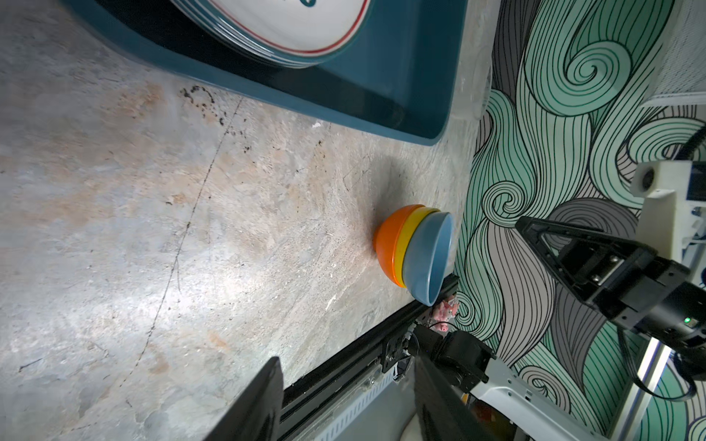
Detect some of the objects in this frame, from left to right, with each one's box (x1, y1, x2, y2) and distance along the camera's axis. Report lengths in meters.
white plate: [208, 0, 371, 58]; 0.188 m
orange bowl: [373, 204, 424, 287]; 0.329 m
yellow bowl: [393, 206, 439, 287]; 0.310 m
blue bowl: [402, 212, 453, 306]; 0.284 m

